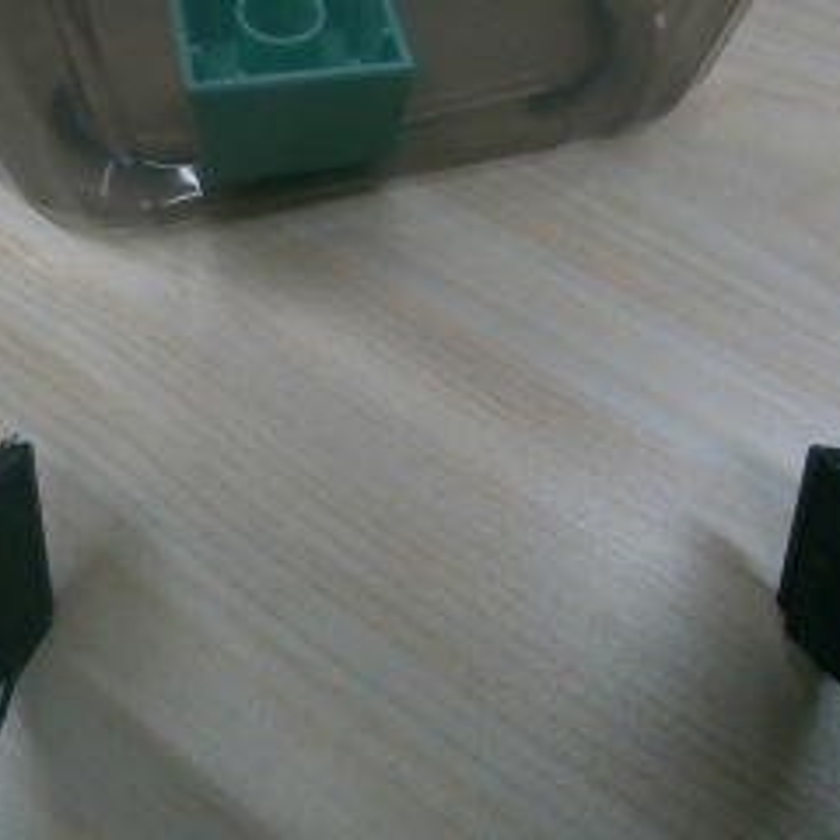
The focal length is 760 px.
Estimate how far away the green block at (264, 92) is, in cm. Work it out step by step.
True span ≈ 3.1 cm
Opposite edges: (187, 92), (407, 92)
Apparent span = 407 - 187 = 220 px
Distance from the camera = focal length × true span / apparent span = 760 × 3.1 / 220 = 10.7 cm
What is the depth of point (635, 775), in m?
0.09
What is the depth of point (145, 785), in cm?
8.8
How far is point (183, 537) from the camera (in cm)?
10.1
